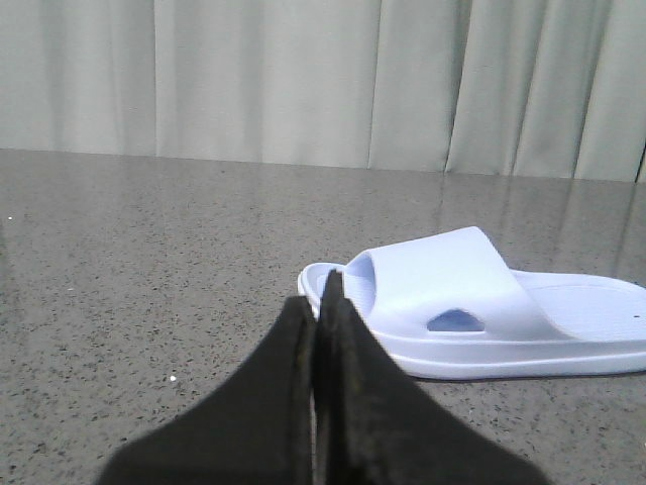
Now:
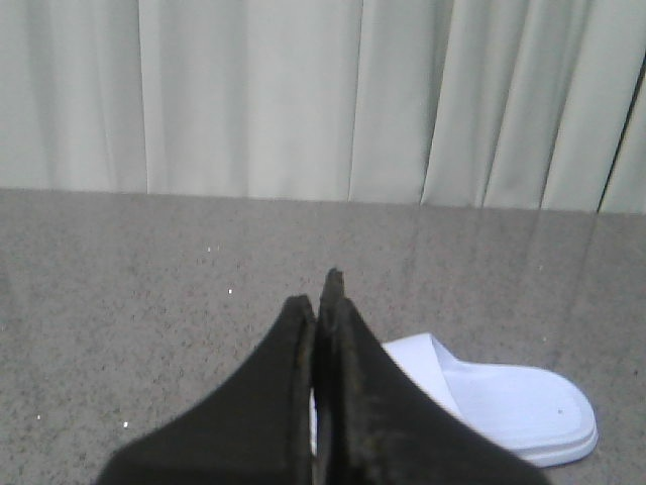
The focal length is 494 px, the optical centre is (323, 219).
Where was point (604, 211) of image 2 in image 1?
[642, 182]
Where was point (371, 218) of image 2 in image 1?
[394, 183]
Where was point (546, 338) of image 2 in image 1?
[602, 272]
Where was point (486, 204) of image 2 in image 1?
[515, 173]
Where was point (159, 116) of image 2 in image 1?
[172, 74]
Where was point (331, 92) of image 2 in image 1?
[352, 49]
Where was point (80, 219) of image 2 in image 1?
[84, 175]
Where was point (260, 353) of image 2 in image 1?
on the gripper
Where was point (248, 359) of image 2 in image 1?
on the gripper
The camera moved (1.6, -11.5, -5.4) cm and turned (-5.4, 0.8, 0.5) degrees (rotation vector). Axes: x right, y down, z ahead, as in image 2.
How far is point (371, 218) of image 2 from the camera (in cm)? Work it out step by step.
Same point in image 1: (394, 183)
Lens distortion: small
Corrected for the turn = (394, 183) rotated by (5.4, -0.8, -0.5) degrees = (387, 135)
Parallax in y = 135 - 218 = -83 px
Pixels from centre = 135 - 219 = -84 px
Depth = (focal length * move down - pixels from centre * move ahead) / parallax = (494 * (-11.5) - (-84) * (-5.4)) / (-83) = (-5681 - 453.6) / (-83) = -6134.6 / (-83) = 73.9 cm
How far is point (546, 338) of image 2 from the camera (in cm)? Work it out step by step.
Same point in image 1: (602, 272)
Lens distortion: small
Corrected for the turn = (602, 272) rotated by (5.4, -0.8, -0.5) degrees = (592, 223)
Parallax in y = 223 - 338 = -115 px
Pixels from centre = 223 - 219 = 4 px
Depth = (focal length * move down - pixels from centre * move ahead) / parallax = (494 * (-11.5) - 4 * (-5.4)) / (-115) = (-5681 - (-21.6)) / (-115) = -5659.4 / (-115) = 49.2 cm
